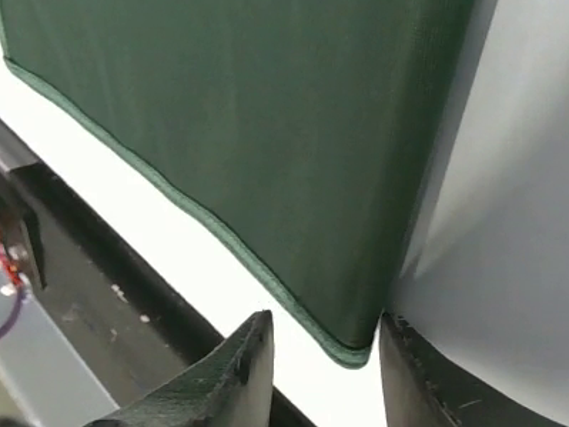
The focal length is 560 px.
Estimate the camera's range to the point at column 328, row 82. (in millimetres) It's 130 mm away.
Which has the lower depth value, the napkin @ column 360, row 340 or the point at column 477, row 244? Looks like the point at column 477, row 244.
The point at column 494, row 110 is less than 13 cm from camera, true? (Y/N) Y
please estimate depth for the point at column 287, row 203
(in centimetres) About 15.7 cm.
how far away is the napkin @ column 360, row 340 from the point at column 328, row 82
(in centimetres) Straight line: 7.0 cm.
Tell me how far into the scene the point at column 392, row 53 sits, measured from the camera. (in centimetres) Depth: 11.3 cm.
